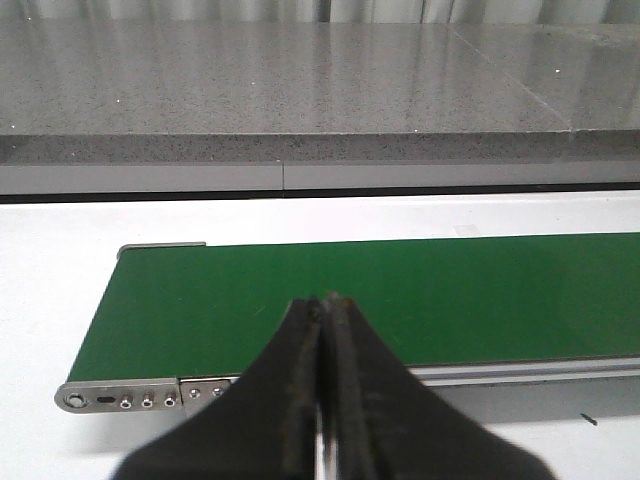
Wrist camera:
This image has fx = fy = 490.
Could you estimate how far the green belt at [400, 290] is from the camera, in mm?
415 mm
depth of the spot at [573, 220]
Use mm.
633 mm
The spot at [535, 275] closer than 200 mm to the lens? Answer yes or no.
no
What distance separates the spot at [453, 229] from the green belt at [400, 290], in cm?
22.7 cm
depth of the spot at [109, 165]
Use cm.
62.6 cm
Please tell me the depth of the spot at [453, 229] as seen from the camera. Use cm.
61.4 cm
